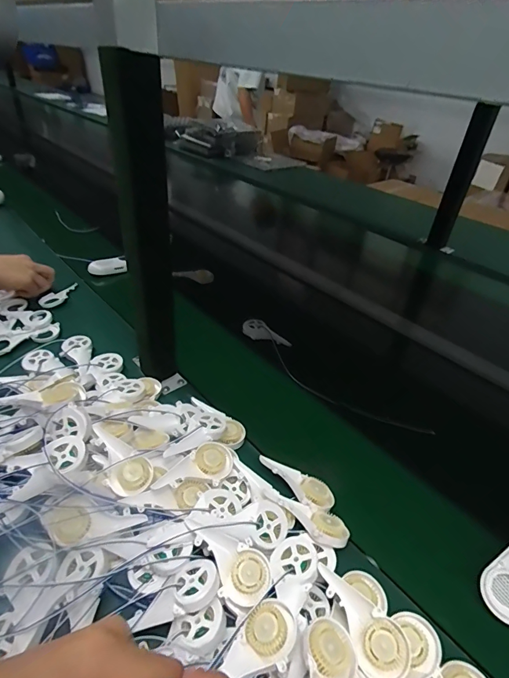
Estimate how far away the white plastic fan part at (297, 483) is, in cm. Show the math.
Edges: (260, 462), (334, 497)
Actual size ≈ 9.4 cm
Size in pixels = √((334 - 260)² + (497 - 462)²) = 82 px
Focal length ≈ 380 px
Depth = focal length · actual size / size in pixels = 380 · 9.4 / 82 = 43.6 cm
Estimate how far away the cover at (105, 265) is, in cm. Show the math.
Edges: (87, 270), (126, 264)
Actual size ≈ 8.9 cm
Size in pixels = √((126 - 87)² + (270 - 264)²) = 39 px
Depth = focal length · actual size / size in pixels = 380 · 8.9 / 39 = 86.7 cm
